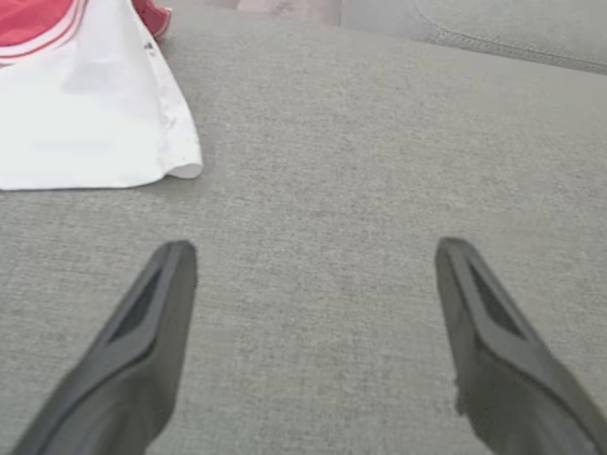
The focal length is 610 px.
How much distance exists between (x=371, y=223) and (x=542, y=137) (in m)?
0.14

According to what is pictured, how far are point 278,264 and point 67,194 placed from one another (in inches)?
3.27

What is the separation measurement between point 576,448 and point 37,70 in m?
0.27

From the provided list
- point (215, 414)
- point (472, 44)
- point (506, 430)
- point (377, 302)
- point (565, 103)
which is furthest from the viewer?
point (472, 44)

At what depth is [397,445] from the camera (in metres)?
0.17

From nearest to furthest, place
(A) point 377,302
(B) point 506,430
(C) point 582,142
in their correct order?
(B) point 506,430
(A) point 377,302
(C) point 582,142

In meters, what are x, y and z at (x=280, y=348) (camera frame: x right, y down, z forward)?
(-0.007, 0.037, 0.187)

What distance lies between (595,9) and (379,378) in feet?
2.17

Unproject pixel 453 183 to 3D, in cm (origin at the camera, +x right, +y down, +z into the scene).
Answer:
(6.7, -2.0, 26.8)

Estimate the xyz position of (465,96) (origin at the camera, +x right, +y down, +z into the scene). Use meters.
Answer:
(0.095, -0.077, 0.349)

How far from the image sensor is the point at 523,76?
0.40 m

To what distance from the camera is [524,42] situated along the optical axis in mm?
621

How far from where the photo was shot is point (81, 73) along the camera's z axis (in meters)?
0.27

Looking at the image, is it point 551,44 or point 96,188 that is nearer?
point 96,188

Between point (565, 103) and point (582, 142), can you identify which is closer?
point (582, 142)

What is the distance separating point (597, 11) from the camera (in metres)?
0.68

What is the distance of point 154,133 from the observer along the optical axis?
24.5 cm

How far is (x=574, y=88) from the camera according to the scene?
15.40 inches

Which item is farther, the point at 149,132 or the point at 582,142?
the point at 582,142

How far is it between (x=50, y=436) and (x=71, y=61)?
0.791 ft

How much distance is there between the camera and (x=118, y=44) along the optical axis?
0.866 ft

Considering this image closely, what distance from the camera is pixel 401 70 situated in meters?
0.37

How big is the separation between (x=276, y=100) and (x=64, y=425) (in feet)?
0.83
